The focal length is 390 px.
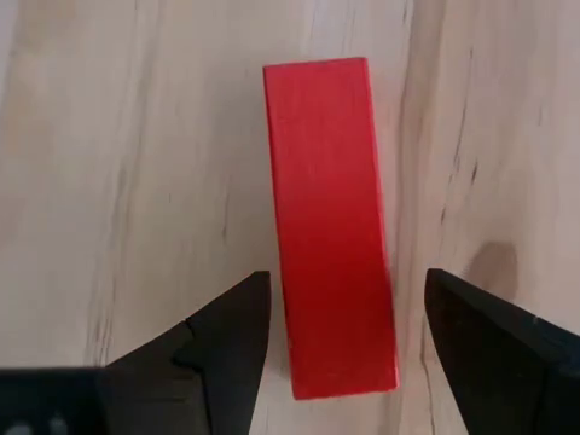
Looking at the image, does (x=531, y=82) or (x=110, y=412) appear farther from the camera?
(x=531, y=82)

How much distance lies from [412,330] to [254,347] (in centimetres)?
5.1

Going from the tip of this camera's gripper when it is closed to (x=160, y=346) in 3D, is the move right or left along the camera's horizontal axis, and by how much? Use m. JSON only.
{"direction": "left", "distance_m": 0.039}

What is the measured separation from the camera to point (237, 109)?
0.388 feet

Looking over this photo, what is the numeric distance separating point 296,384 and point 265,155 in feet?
0.210

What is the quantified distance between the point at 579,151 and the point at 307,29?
0.301 feet

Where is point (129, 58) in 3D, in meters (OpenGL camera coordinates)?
(-0.048, 0.048, -0.121)

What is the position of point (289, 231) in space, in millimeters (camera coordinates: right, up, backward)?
(0, -4, -99)

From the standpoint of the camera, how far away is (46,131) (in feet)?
0.394

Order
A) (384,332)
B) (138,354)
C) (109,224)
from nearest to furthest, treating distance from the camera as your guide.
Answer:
1. (138,354)
2. (384,332)
3. (109,224)

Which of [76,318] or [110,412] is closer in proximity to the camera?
[110,412]

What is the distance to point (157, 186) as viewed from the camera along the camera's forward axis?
11.8cm

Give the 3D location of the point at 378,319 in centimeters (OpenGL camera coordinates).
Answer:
(2.3, -2.6, -9.7)

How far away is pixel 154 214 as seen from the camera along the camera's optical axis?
117 mm

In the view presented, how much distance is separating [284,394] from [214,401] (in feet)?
0.174

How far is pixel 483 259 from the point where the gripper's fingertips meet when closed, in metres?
0.041

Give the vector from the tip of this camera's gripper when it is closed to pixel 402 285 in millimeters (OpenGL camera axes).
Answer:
(16, -1, -5)

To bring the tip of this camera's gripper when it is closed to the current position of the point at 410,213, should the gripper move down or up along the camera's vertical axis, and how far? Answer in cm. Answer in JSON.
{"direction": "up", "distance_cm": 2.0}

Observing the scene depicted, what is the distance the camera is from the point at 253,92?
0.389 ft

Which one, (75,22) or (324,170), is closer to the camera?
(324,170)

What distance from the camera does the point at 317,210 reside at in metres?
0.099

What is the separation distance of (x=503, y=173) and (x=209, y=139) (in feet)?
0.292

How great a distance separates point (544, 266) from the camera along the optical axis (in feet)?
0.367

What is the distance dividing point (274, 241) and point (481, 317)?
6.0cm

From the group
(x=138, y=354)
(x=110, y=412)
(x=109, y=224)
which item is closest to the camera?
(x=110, y=412)

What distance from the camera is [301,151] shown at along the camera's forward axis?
100mm

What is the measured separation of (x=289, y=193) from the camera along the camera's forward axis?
100 millimetres
